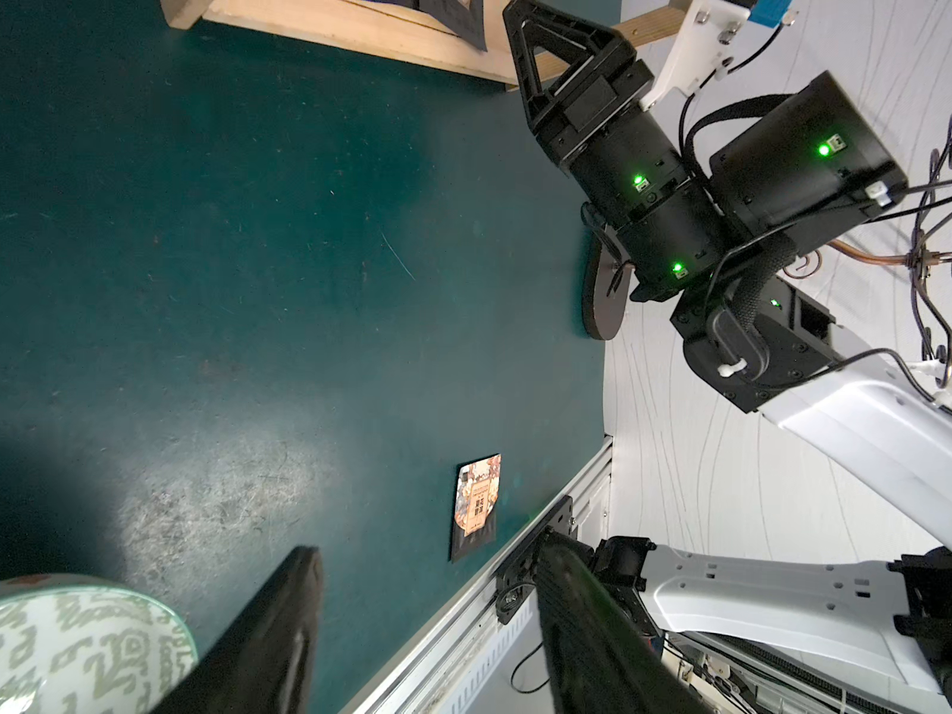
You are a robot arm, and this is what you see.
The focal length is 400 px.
Does the green-patterned bowl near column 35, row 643 sit on the left-hand side of the gripper in this picture?
=> Yes.
What forward distance along the approach axis separates the fingertips from the green-patterned bowl?
=> 2.8cm.
vertical offset, wrist-cam image, gripper line to the green-patterned bowl
=> Down by 8.0cm.
